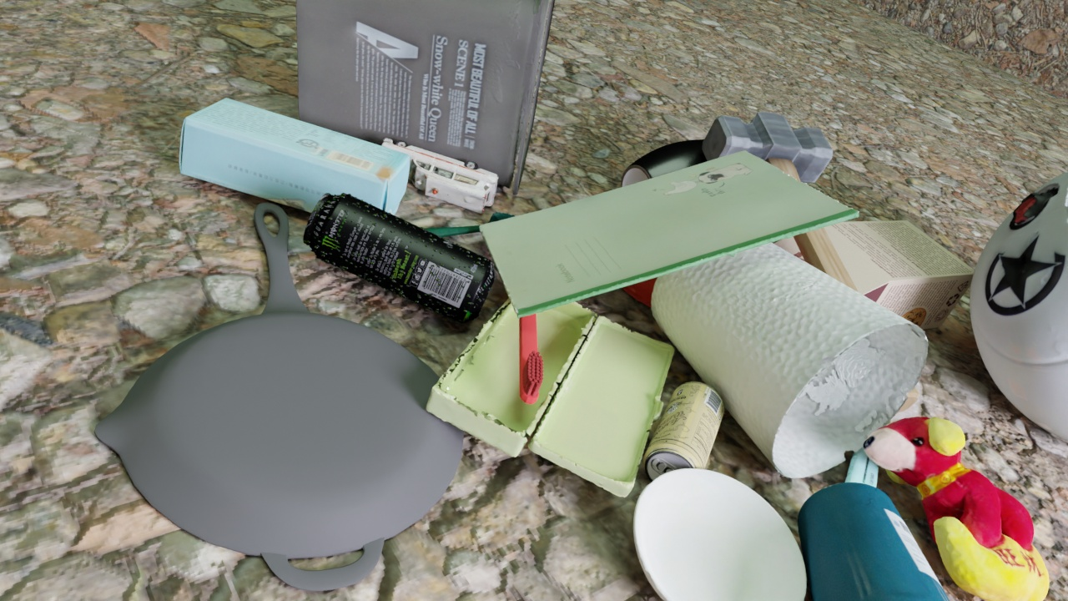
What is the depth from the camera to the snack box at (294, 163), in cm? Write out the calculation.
Opposite edges: (181, 128), (405, 195)
True span across the view ≈ 19.7 cm
Apparent span = √((405 − 181)² + (195 − 128)²) = 234 px
Focal length ≈ 770 px
Distance = focal length × true span / apparent span = 770 × 19.7 / 234 = 64.8 cm
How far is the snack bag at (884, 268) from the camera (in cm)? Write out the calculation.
Opposite edges: (802, 234), (945, 319)
True span across the view ≈ 16.2 cm
Apparent span = √((945 − 802)² + (319 − 234)²) = 166 px
Distance = focal length × true span / apparent span = 770 × 16.2 / 166 = 75.1 cm
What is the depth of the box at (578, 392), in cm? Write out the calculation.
Opposite edges: (439, 378), (642, 456)
True span across the view ≈ 15.0 cm
Apparent span = √((642 − 439)² + (456 − 378)²) = 217 px
Distance = focal length × true span / apparent span = 770 × 15.0 / 217 = 53.2 cm
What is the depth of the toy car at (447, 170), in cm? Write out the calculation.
Opposite edges: (381, 144), (497, 182)
True span across the view ≈ 11.4 cm
Apparent span = √((497 − 381)² + (182 − 144)²) = 122 px
Distance = focal length × true span / apparent span = 770 × 11.4 / 122 = 72.0 cm
